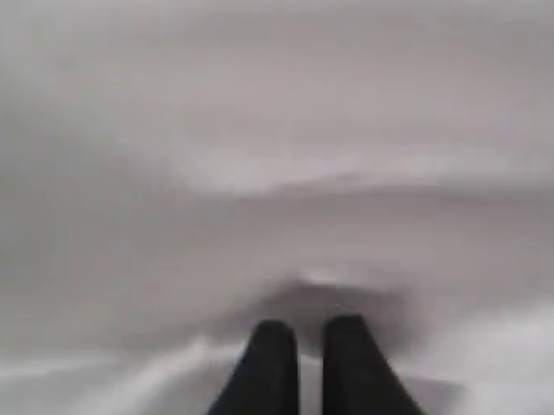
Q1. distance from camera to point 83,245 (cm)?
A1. 12.4

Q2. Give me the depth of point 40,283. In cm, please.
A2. 12.6

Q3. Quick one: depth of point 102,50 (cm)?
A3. 11.3

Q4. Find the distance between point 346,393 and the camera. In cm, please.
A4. 9.4

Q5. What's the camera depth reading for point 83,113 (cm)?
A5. 11.7

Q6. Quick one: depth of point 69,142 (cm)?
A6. 11.8

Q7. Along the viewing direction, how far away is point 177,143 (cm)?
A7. 11.8

